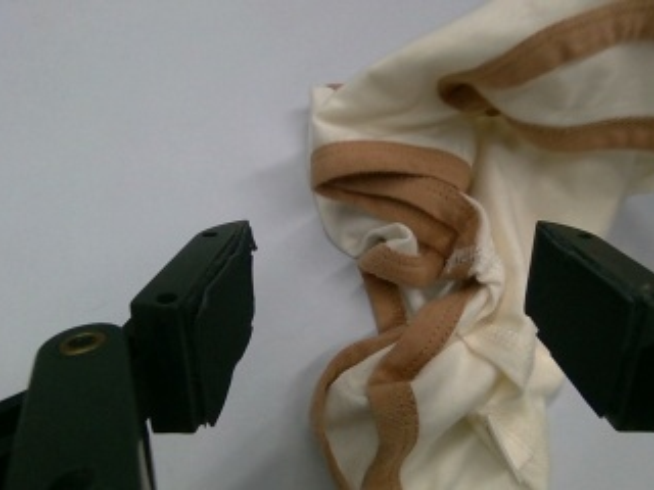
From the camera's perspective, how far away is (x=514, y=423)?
13.8cm

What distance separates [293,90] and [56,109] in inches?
4.09

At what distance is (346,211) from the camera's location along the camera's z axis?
0.591 ft

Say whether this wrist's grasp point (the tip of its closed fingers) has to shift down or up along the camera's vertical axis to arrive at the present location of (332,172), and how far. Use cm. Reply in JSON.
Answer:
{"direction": "up", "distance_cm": 3.5}

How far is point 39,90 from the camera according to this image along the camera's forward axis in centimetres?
20.0

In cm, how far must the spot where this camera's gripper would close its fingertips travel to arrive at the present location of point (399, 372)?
3.6

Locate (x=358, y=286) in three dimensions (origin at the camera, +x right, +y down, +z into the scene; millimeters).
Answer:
(12, 16, 168)

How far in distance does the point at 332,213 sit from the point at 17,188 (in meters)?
0.116

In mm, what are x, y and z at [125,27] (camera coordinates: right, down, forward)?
(-102, -111, 234)

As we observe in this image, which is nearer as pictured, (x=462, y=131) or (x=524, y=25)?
(x=524, y=25)

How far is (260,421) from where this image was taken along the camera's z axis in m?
0.137

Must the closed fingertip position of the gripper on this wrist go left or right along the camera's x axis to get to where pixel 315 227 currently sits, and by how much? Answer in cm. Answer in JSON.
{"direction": "left", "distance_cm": 2.3}

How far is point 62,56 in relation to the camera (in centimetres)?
21.4

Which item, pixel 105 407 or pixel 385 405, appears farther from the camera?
pixel 385 405

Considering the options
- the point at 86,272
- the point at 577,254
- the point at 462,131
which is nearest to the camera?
the point at 577,254

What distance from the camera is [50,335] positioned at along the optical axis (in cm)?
14.2

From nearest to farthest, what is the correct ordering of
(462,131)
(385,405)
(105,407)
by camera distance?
(105,407), (385,405), (462,131)

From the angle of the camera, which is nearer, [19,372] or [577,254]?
[577,254]

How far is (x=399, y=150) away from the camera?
0.552 feet

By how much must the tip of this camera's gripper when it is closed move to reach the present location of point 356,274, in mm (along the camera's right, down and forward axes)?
(-7, 4, 59)

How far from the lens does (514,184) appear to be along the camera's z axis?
17.7cm

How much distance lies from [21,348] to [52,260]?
1.22 inches

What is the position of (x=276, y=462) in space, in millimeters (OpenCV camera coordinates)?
(-14, 64, 131)

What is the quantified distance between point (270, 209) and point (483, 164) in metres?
0.089

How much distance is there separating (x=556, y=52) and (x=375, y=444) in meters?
0.138

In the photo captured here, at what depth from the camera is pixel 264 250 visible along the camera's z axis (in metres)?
0.171

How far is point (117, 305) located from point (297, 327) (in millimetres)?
59
